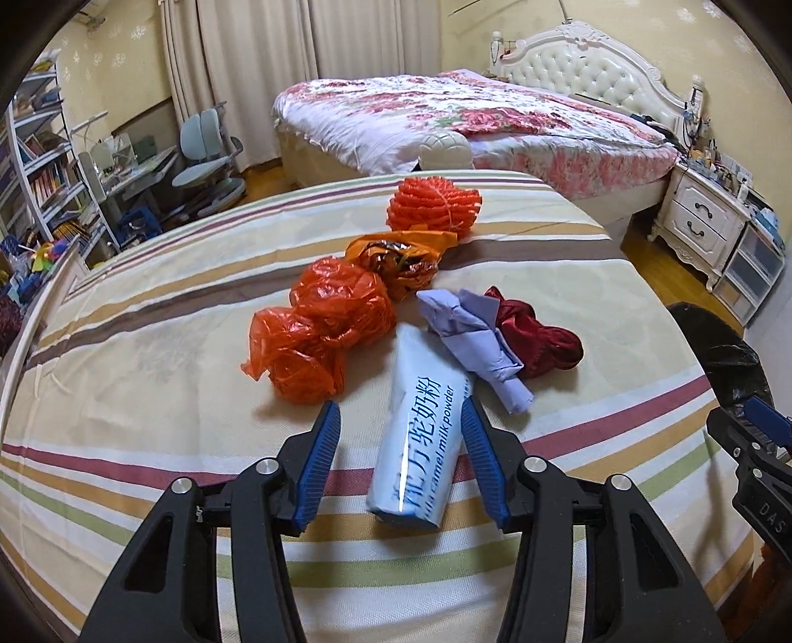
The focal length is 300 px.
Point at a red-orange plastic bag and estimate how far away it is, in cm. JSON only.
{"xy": [342, 306], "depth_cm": 13.4}
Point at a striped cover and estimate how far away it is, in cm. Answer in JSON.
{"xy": [147, 338], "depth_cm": 18.2}
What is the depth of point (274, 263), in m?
0.222
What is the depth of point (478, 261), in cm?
20.3
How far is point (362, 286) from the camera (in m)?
0.141
